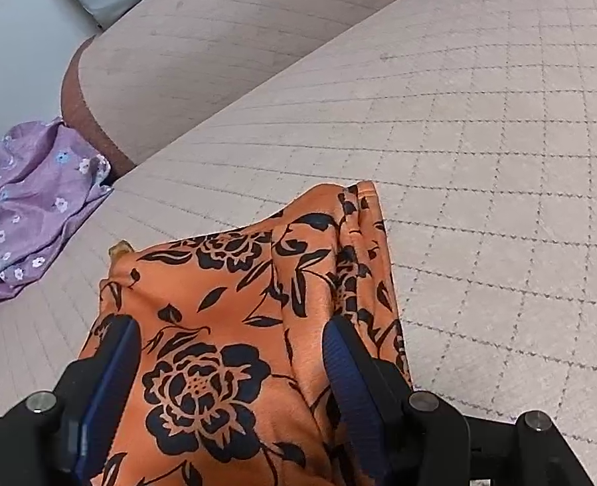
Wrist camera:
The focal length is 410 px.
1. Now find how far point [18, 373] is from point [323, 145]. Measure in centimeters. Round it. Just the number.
45
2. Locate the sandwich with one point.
Not in this picture.
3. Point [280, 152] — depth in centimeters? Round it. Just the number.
41
